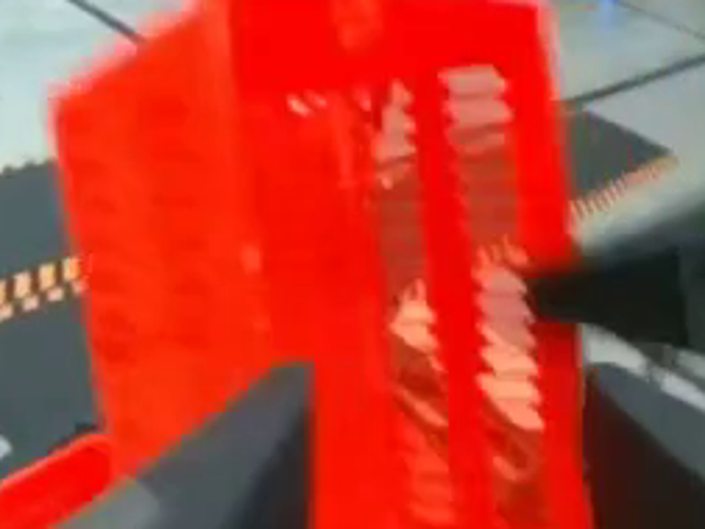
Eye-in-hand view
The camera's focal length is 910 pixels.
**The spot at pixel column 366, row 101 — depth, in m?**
0.225 m

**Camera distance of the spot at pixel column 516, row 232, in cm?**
21.9 cm

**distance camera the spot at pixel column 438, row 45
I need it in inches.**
8.4 in

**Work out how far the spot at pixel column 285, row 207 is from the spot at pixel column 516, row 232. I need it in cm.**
5.8 cm

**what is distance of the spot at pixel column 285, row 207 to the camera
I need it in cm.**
22.8 cm

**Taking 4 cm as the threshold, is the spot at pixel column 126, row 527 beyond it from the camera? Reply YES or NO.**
YES

